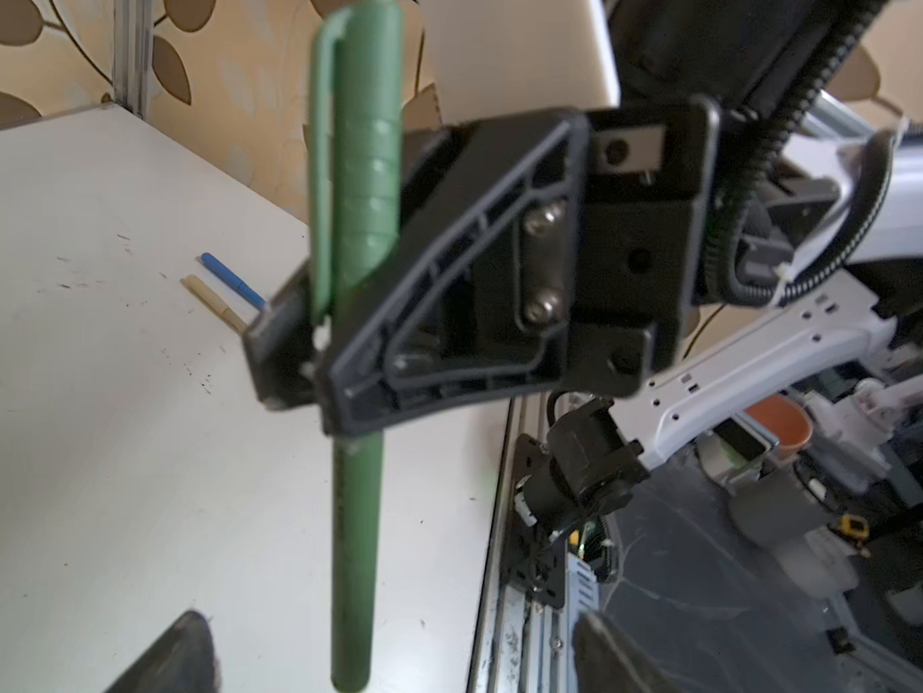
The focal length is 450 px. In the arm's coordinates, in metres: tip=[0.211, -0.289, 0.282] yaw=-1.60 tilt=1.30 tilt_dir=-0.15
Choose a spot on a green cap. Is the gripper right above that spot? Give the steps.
Green cap: at (365, 139)
Going straight down, the gripper lands at: (356, 674)
Gap right in the picture ~ -0.033 m
Gap up in the picture ~ 0.050 m
Picture right, in the arm's axes = (cos(yaw), sin(yaw)) = (cos(-1.60), sin(-1.60)) = (-0.029, -1.000)
Picture up, in the arm's axes = (-sin(yaw), cos(yaw)) = (1.000, -0.029)
Move = gap right * picture right + gap up * picture up = -0.033 * (-0.029, -1.000) + 0.050 * (1.000, -0.029) = (0.051, 0.032) m
Goal = tip + move = (0.211, -0.289) + (0.051, 0.032) = (0.262, -0.257) m
Length of the move = sqrt(0.051**2 + 0.032**2) = 0.060 m
Lined up (within 0.02 m)? 0.060 >= 0.02, so no
